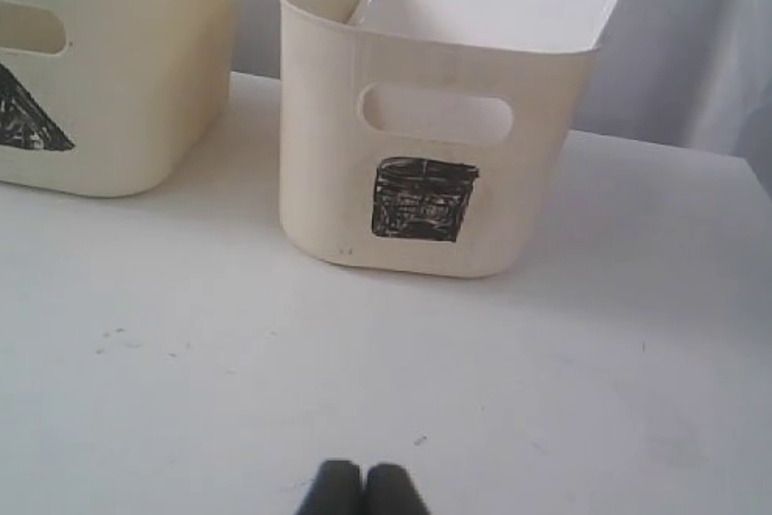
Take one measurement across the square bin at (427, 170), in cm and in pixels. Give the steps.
True span ≈ 16.2 cm
Edge pixels: (282, 122), (570, 122)
Apparent span = 570 − 282 = 288 px
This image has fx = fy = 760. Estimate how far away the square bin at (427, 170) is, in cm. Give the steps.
Distance from the camera = focal length × true span ÷ apparent span = 760 × 16.2 ÷ 288 = 42.8 cm
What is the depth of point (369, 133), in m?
0.409
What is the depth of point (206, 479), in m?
0.340
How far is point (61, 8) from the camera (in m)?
0.399
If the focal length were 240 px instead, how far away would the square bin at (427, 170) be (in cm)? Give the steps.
Distance from the camera = focal length × true span ÷ apparent span = 240 × 16.2 ÷ 288 = 13.5 cm
